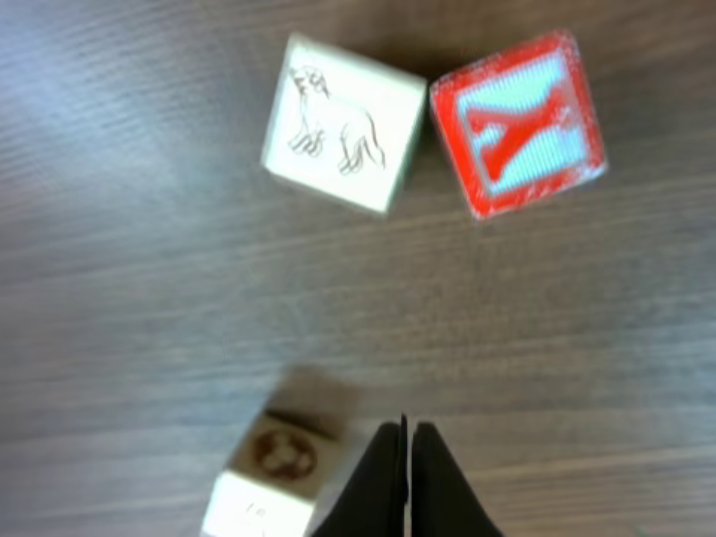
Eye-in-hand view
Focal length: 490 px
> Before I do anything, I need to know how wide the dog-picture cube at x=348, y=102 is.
3.1 centimeters.
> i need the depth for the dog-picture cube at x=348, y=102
10.3 centimeters.
